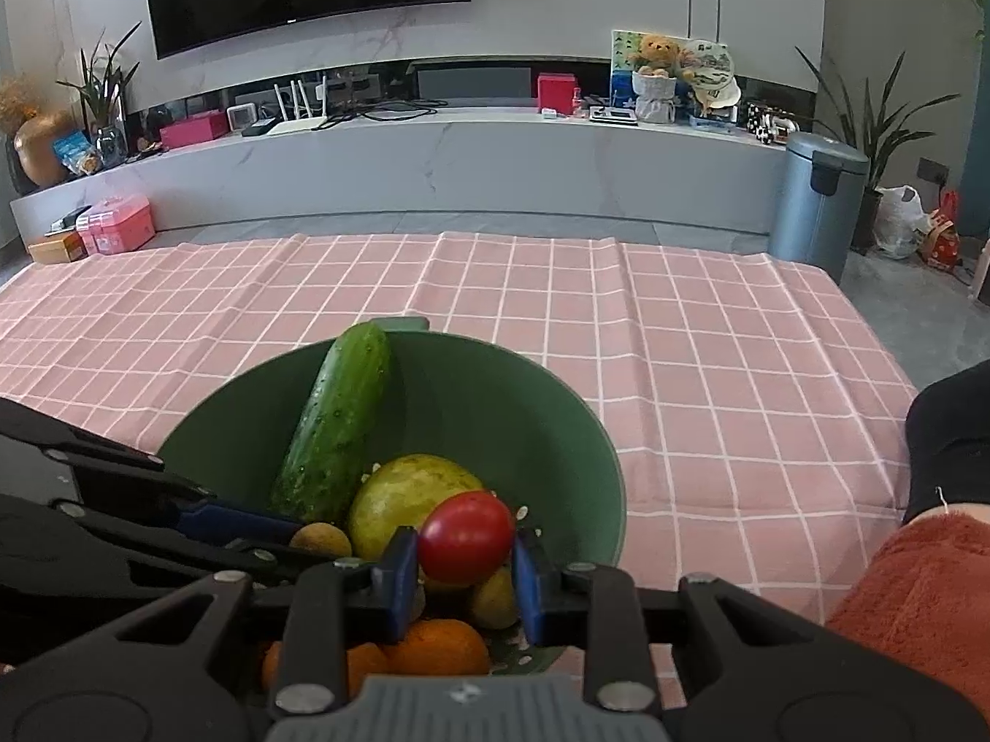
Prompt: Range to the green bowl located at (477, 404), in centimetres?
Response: 26.7

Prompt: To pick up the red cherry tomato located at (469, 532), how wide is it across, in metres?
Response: 0.028

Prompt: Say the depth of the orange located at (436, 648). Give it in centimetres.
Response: 18.2

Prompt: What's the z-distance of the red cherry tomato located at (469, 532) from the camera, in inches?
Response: 5.4

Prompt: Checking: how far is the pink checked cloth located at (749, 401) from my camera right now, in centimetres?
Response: 33.5

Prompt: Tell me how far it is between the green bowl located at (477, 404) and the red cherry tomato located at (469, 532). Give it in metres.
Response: 0.134

